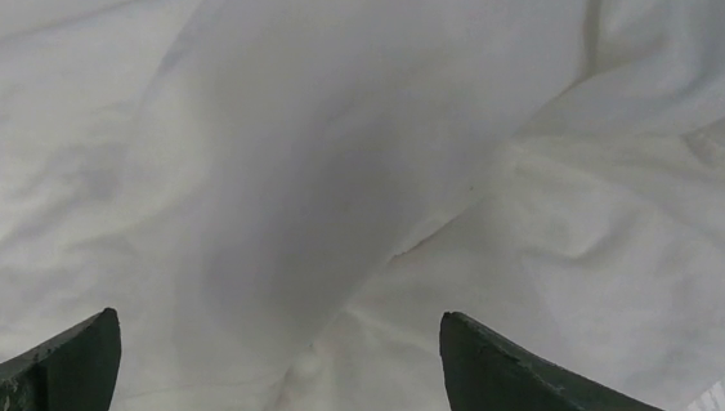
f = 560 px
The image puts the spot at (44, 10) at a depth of 0.22 m.
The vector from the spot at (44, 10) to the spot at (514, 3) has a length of 0.18 m.
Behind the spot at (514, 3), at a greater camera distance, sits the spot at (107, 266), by 0.03 m.
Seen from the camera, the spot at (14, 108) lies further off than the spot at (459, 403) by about 0.09 m.
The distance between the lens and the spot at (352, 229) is 0.19 m.
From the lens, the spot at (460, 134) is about 0.19 m away.
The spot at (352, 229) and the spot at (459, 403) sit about 0.08 m from each other.
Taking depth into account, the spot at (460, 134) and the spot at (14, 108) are 0.18 m apart.
